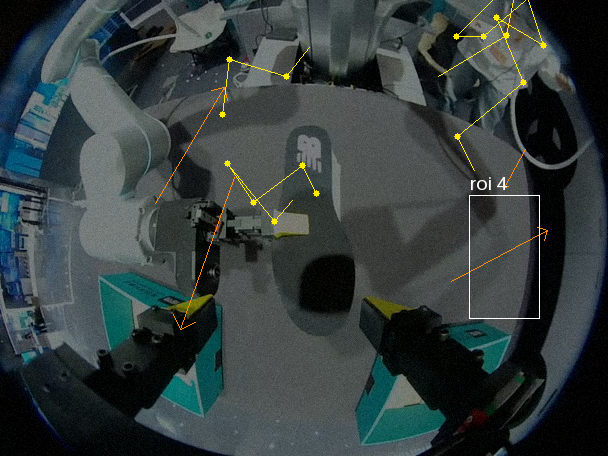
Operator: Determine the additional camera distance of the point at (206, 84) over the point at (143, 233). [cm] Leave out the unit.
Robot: 118.7
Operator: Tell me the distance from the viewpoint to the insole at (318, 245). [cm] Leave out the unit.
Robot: 21.5
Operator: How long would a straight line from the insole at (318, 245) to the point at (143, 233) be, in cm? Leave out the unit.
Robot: 21.4
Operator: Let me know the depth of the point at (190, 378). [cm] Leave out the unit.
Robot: 35.4
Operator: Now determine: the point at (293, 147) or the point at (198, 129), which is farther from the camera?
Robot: point at (198, 129)
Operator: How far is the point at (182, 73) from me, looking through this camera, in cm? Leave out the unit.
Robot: 143.7
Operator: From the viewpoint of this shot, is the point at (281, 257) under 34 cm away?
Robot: Yes
